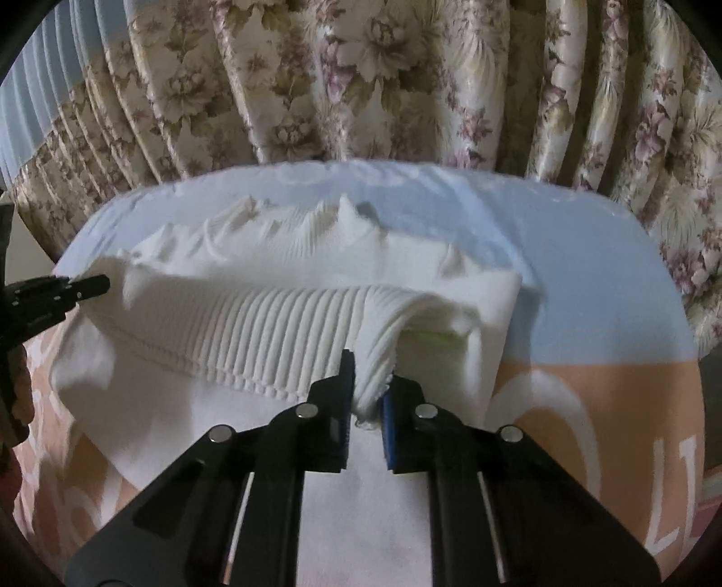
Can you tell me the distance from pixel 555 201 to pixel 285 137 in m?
0.525

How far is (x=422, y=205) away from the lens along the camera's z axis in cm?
25.7

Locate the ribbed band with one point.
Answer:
(271, 334)

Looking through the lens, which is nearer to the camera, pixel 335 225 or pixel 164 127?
pixel 335 225

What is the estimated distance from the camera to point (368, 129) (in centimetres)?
41.1

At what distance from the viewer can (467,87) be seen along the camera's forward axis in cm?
30.7

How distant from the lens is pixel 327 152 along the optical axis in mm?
587

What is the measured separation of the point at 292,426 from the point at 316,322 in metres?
0.106

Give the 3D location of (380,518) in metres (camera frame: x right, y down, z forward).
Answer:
(0.009, 0.113, 0.103)

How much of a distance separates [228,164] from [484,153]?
1.959ft

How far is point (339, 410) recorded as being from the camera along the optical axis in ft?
0.251

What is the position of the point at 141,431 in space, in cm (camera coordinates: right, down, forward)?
(-15.9, 10.3, 13.4)

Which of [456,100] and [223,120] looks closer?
[456,100]

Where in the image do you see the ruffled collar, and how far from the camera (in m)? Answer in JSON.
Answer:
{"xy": [253, 216], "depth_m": 0.270}

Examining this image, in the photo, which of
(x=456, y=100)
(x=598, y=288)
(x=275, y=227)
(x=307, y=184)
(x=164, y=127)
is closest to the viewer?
(x=598, y=288)

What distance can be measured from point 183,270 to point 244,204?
0.321 feet

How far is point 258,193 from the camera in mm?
310

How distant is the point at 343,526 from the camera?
0.102 metres

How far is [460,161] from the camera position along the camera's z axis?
410 millimetres
